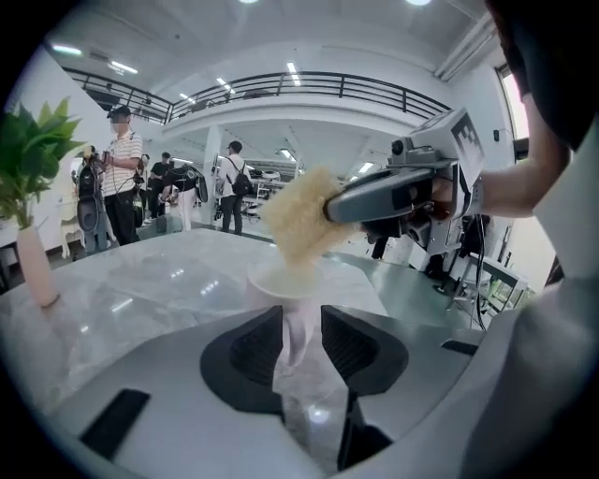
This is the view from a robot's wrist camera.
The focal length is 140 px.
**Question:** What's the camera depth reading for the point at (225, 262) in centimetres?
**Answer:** The point at (225, 262) is at a depth of 31.4 cm.

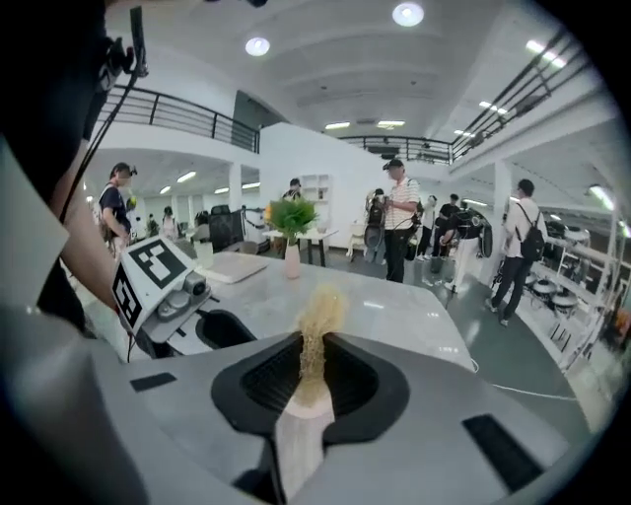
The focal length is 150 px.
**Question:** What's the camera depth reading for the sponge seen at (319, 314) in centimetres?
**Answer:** The sponge seen at (319, 314) is at a depth of 10.3 cm.

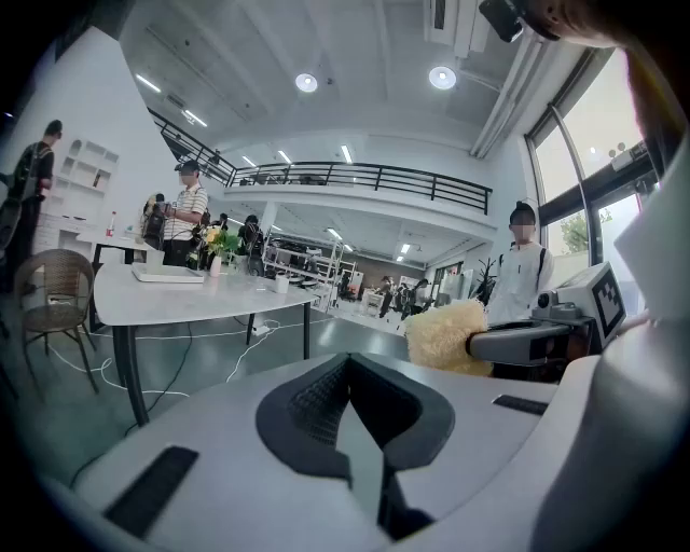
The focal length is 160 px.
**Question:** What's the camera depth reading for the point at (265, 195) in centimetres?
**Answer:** The point at (265, 195) is at a depth of 383.9 cm.

